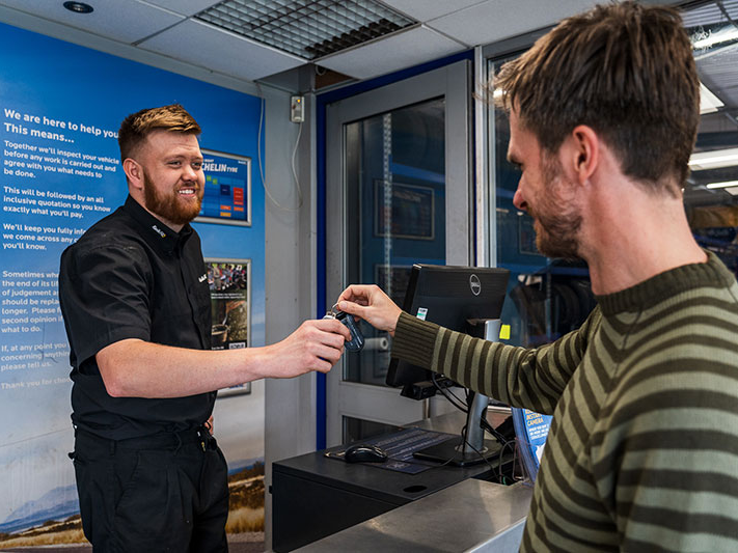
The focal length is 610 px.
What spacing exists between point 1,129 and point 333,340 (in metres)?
1.78

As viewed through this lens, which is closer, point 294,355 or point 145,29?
point 294,355

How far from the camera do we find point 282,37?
2793 millimetres

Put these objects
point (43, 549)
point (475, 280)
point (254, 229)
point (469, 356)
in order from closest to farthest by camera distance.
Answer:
point (469, 356), point (475, 280), point (43, 549), point (254, 229)

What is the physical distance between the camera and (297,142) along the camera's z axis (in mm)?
3570

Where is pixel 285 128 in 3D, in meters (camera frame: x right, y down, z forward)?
(-0.48, -0.86, 3.52)

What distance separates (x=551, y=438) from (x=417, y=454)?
44.1 inches

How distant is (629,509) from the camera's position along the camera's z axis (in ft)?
2.07

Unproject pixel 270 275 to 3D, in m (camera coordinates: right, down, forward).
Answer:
(-0.55, -0.01, 3.41)

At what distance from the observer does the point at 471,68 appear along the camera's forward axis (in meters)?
2.91

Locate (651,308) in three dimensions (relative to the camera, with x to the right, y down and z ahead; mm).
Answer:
(338, 39, 727)

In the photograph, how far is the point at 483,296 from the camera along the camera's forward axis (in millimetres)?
1927

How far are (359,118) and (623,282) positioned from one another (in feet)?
9.10

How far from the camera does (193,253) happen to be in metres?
2.18

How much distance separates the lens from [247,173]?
128 inches

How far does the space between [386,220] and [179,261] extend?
1523mm

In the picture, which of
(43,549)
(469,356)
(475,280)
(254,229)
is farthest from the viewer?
(254,229)

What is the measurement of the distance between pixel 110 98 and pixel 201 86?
501 mm

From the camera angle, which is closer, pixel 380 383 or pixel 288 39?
pixel 288 39

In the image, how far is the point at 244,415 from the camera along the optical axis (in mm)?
3210

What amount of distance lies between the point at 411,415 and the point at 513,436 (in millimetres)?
1137

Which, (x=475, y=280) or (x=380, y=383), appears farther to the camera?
(x=380, y=383)

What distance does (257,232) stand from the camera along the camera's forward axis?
130 inches
